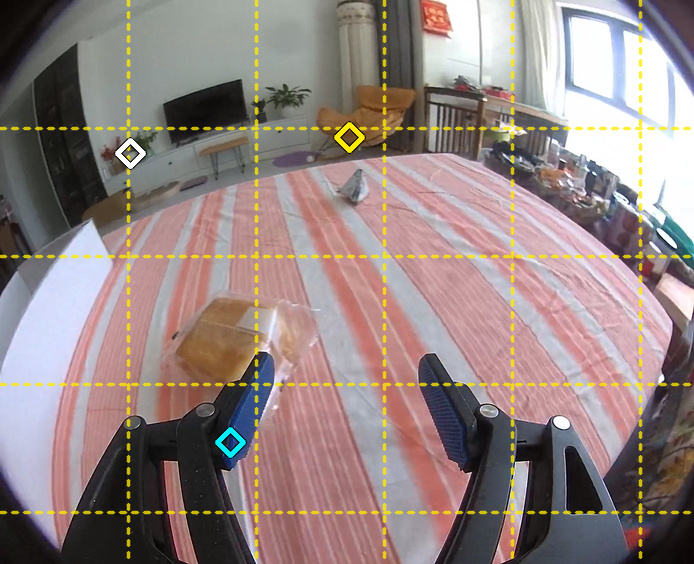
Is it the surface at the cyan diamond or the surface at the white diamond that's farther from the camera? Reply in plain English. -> In this photo, of the surface at the cyan diamond and the surface at the white diamond, the more distant one is the surface at the white diamond.
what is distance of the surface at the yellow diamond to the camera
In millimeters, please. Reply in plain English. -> The z-distance from the camera to the surface at the yellow diamond is 1717 millimeters.
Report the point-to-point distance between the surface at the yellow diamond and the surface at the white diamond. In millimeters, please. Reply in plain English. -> A straight line from the surface at the yellow diamond to the surface at the white diamond would be 2328 millimeters long.
